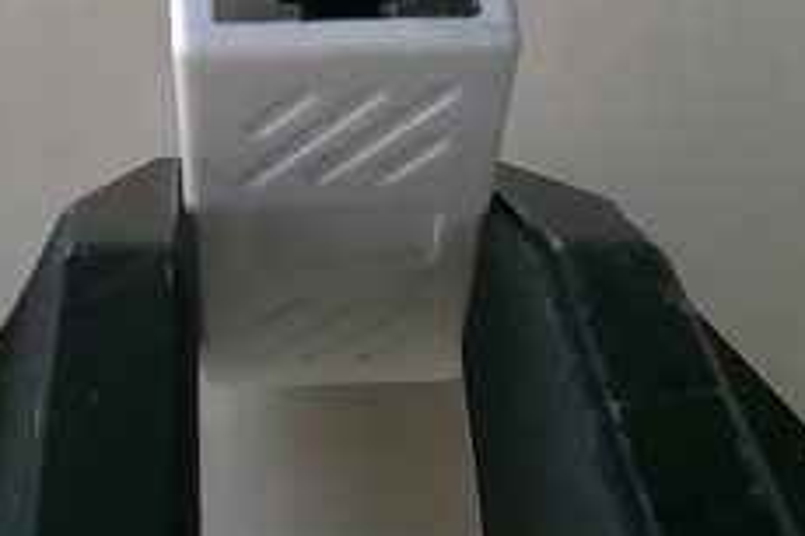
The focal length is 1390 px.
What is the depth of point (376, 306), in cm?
9.5
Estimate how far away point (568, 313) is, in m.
0.077
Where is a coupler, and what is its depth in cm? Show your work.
Position in the image: (337, 43)
Endpoints: (180, 129), (505, 119)
Span in pixels = √((505 − 180)² + (129 − 119)²) = 325 px
Real span ≈ 2.0 cm
Distance = focal length × real span ÷ span in pixels = 1390 × 2.0 ÷ 325 = 8.6 cm
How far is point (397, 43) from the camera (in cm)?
8.2
